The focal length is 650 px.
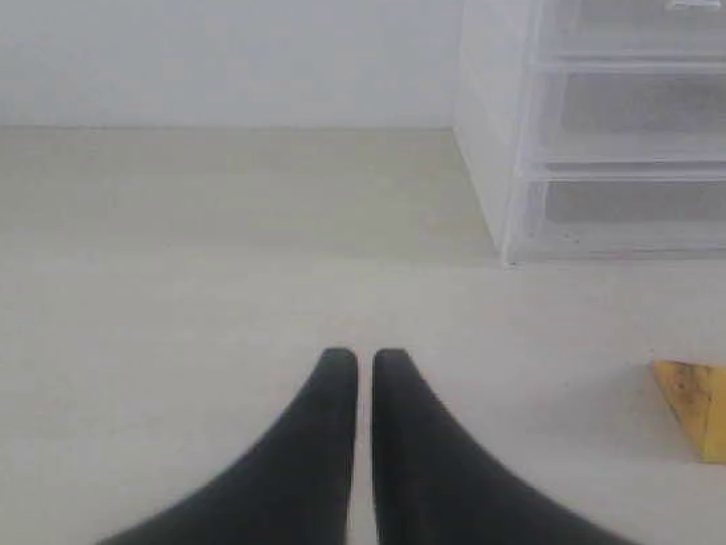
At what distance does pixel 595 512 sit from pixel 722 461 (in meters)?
0.069

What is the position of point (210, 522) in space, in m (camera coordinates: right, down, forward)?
(-0.014, 0.023, 0.062)

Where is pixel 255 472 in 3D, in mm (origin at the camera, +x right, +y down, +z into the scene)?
(-12, 22, 75)

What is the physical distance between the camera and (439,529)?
2.41 inches

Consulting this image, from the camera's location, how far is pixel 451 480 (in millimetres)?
73

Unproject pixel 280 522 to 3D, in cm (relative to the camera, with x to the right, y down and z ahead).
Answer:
(-0.7, 2.3, 6.1)

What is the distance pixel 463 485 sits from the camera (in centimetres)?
7.2

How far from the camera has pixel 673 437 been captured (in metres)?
0.324

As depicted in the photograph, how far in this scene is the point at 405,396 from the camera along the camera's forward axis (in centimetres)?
9.8

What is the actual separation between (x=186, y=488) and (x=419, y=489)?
0.902ft

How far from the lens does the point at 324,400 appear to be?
0.096m

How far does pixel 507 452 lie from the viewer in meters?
0.327

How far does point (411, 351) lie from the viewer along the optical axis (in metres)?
0.391

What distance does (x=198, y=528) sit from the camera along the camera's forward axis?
0.060 m
